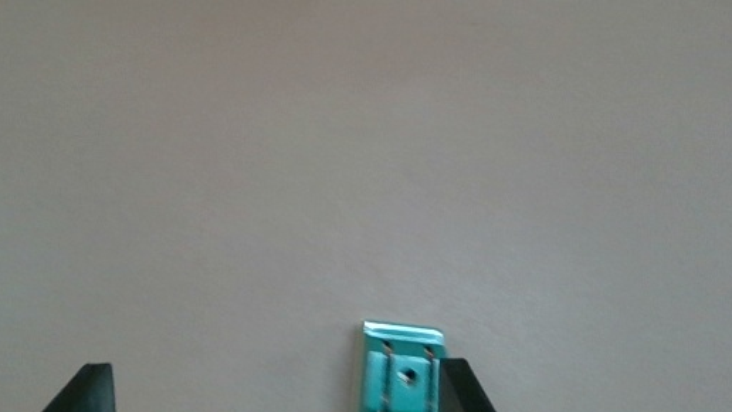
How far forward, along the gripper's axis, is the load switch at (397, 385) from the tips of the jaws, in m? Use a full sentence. To be level with the load switch at (397, 385), the gripper must still advance 0.099 meters.
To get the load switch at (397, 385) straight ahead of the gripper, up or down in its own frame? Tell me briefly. You'd move down.
